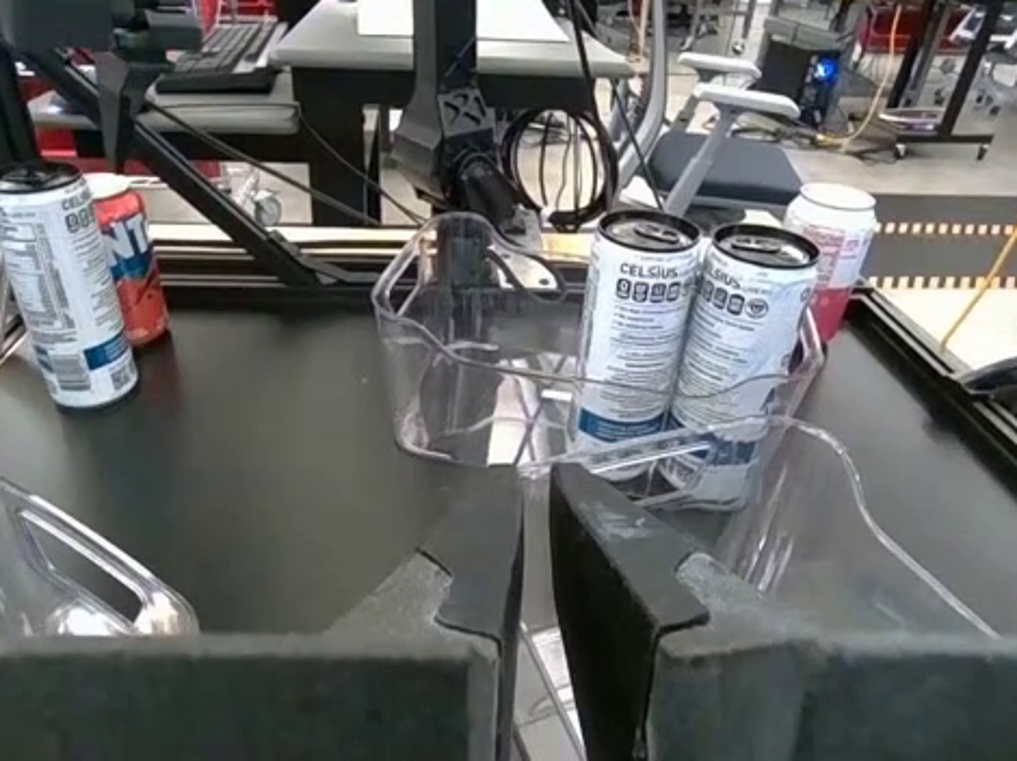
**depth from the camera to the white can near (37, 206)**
411 mm.

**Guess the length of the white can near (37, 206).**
163 mm.

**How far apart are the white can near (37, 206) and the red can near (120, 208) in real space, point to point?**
90 mm.

